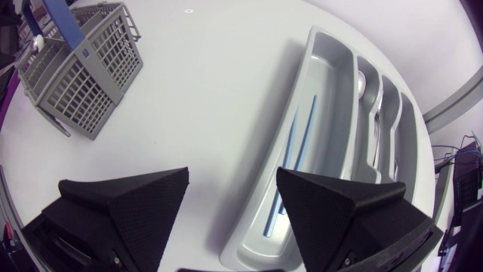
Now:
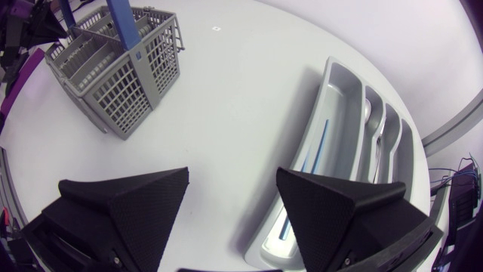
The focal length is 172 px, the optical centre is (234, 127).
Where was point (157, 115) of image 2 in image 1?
[122, 110]
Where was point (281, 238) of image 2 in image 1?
[265, 235]
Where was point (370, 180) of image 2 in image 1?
[370, 163]
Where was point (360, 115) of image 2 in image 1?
[353, 89]
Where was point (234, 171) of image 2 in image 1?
[206, 162]
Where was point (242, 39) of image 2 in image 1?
[216, 18]
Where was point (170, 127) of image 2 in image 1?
[137, 119]
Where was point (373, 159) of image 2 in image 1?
[371, 137]
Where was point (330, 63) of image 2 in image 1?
[313, 32]
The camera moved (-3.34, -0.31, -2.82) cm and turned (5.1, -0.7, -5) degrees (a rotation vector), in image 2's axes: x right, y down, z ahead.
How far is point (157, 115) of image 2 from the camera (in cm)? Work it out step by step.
In image 1: (122, 110)
Lens distortion: too large to triangulate
Estimated depth ≈ 23.7 cm
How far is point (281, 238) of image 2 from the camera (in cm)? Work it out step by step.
In image 1: (265, 235)
Lens distortion: too large to triangulate
Estimated depth ≈ 17.9 cm
